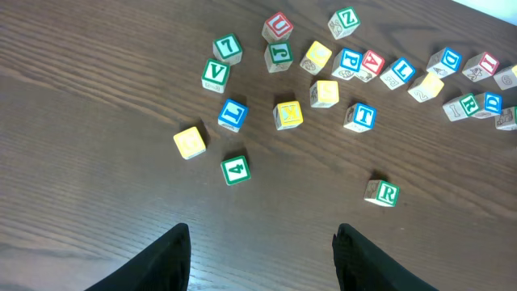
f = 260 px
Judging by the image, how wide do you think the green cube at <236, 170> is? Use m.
roughly 0.030 m

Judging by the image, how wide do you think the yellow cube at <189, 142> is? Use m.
roughly 0.029 m

